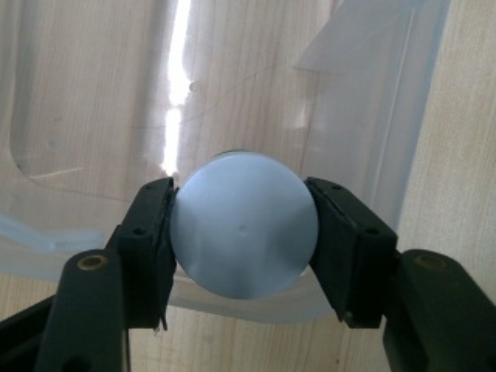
Q1. the depth at the white disc?
A1. 3.3 in

Q2. How much is the width of the white disc?
A2. 1.5 in

